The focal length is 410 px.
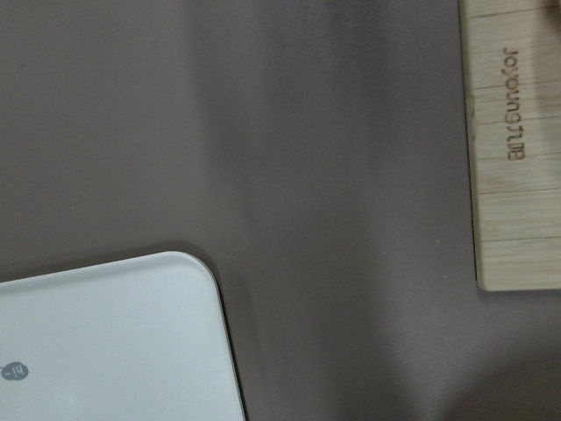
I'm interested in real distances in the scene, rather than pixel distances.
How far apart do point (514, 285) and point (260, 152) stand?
0.639 ft

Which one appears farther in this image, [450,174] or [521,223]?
[450,174]

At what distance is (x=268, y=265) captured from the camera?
0.31 meters

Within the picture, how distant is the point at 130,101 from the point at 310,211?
167mm

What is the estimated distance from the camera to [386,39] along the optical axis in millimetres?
281

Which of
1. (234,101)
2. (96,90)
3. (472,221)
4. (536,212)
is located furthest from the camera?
(96,90)

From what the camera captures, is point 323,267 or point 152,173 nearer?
point 323,267

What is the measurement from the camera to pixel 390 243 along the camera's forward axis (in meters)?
0.29

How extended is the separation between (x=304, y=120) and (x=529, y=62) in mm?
147

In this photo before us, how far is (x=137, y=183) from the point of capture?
325 millimetres

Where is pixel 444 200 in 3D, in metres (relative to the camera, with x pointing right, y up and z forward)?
(0.113, 0.006, 0.281)

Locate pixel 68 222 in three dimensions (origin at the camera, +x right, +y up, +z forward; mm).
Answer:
(-179, -11, 340)

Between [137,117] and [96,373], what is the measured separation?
0.22 m

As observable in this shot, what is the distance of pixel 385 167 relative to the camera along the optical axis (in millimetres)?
288

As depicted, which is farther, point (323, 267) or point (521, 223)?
point (323, 267)

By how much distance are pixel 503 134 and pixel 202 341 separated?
26.3 centimetres

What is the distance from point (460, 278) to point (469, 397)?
0.284 ft

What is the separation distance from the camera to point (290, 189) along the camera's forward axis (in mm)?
302

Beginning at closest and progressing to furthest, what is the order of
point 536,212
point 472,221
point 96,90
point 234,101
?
point 536,212 < point 472,221 < point 234,101 < point 96,90

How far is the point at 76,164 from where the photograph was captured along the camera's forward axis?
33.4 centimetres

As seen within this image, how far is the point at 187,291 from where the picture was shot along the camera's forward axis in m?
0.32

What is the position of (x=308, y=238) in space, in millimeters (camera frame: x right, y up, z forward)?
(20, -22, 302)

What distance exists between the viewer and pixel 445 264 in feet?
0.93
